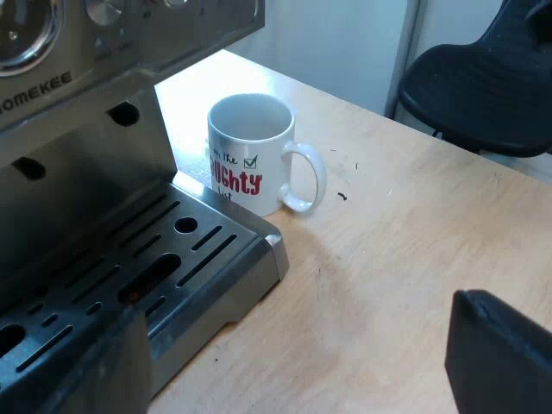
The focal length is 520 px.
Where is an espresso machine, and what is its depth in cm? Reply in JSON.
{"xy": [78, 165], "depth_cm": 38.1}
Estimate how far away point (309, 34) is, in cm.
147.3
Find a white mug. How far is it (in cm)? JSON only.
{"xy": [250, 154], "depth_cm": 46.1}
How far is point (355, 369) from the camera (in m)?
0.406
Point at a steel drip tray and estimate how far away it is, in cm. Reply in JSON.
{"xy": [228, 294], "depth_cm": 39.2}
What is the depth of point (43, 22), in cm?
20.0
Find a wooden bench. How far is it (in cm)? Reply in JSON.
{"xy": [406, 259], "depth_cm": 49.1}
